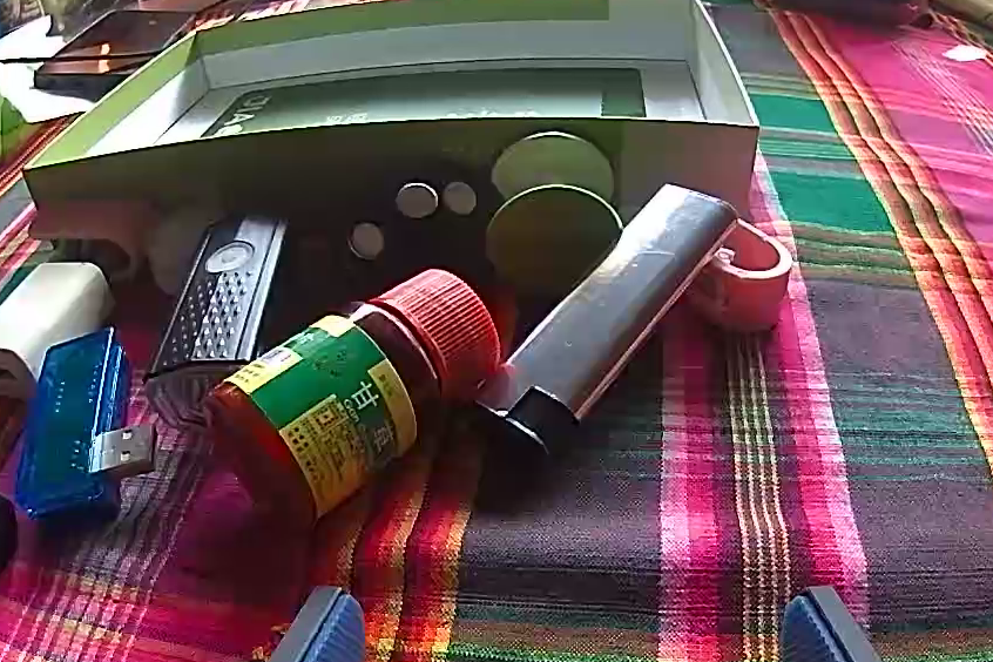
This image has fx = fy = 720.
<question>In the real world, how wide is the red-capped bottle seen at (346, 393)?</question>
<answer>3.0 centimeters.</answer>
